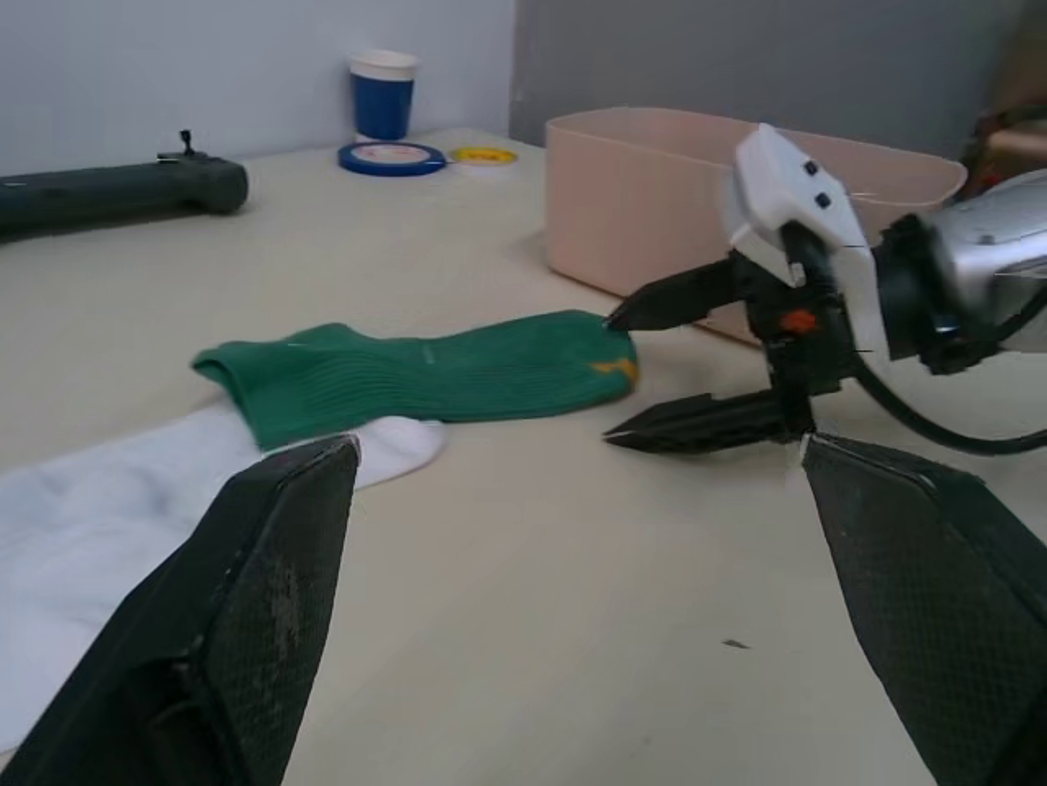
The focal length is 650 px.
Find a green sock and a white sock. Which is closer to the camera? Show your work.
Green sock: pixel (324, 380), depth: about 29.5 cm
White sock: pixel (92, 516), depth: about 21.9 cm
Comparison: 21.9 < 29.5
Answer: white sock
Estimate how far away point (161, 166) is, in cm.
51.0
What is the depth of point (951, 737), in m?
0.068
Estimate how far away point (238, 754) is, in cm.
6.1
